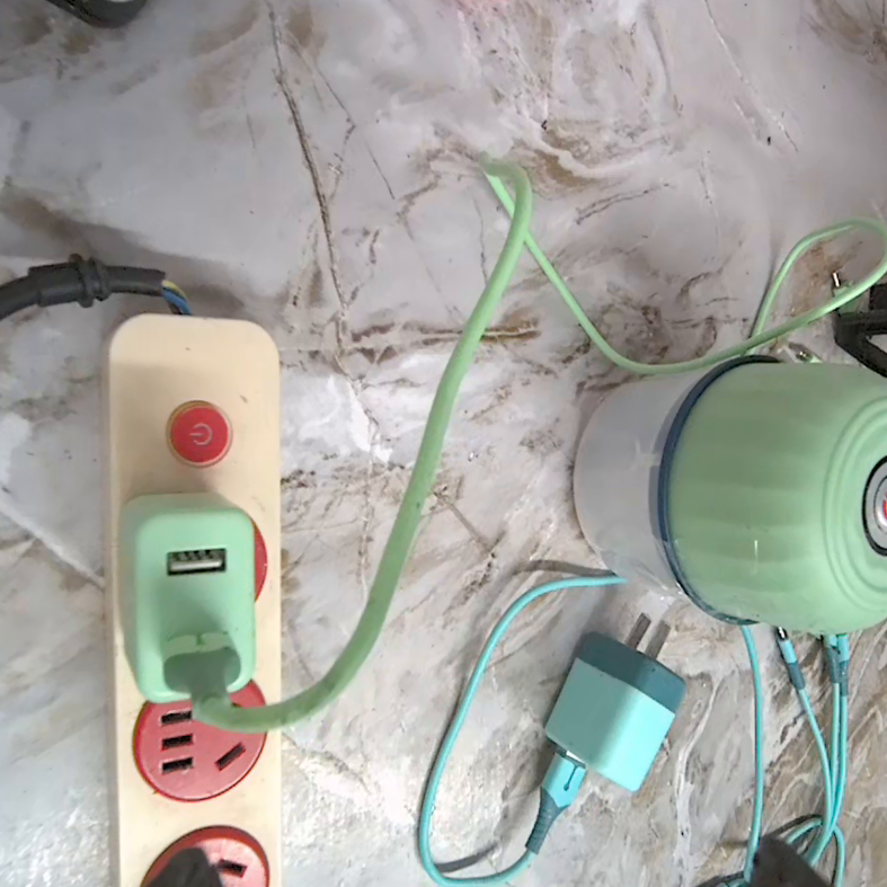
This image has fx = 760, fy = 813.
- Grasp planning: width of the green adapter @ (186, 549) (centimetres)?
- About 2.9 cm
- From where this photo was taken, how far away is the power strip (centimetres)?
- About 21.6 cm
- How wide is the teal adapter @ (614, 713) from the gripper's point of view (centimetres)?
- About 4.3 cm
